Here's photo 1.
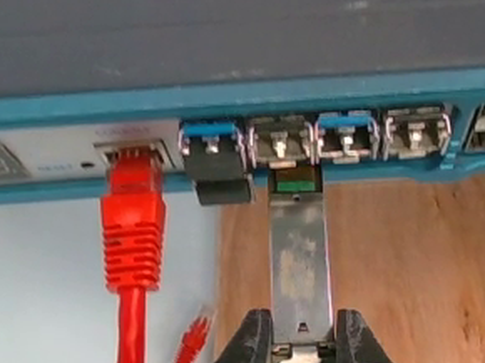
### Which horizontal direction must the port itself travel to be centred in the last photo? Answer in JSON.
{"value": "left"}

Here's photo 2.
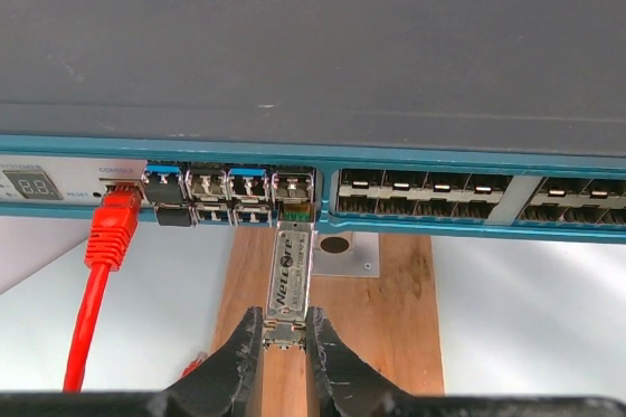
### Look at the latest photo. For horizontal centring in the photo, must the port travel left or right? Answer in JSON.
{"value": "right"}

